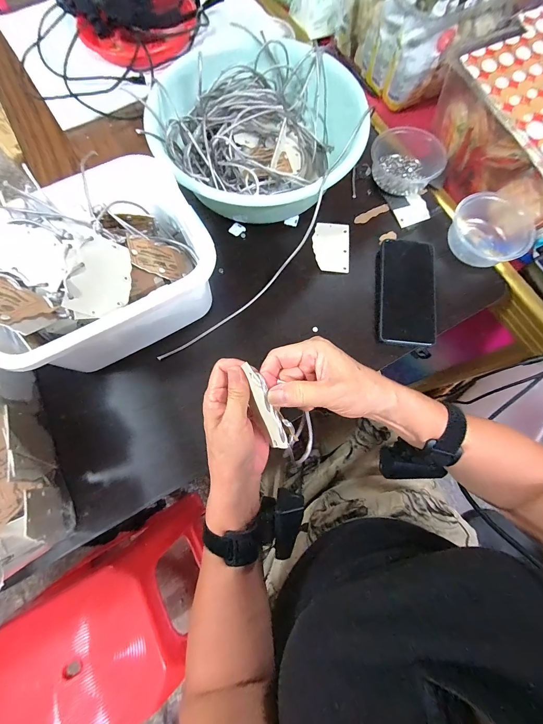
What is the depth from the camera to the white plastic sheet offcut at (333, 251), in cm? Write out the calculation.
Edge pixels: (330, 223), (330, 272)
Physical size parallel to the image plane ~ 7.7 cm
Size in pixels = 272 - 223 = 49 px
Focal length ~ 290 px
Depth = focal length * physical size / size in pixels = 290 * 7.7 / 49 = 45.6 cm
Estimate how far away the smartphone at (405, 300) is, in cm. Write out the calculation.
Edge pixels: (405, 240), (404, 346)
Physical size parallel to the image plane ~ 15.5 cm
Size in pixels = sqrt((405 - 404)**2 + (346 - 240)**2) = 106 px
Depth = focal length * physical size / size in pixels = 290 * 15.5 / 106 = 42.4 cm
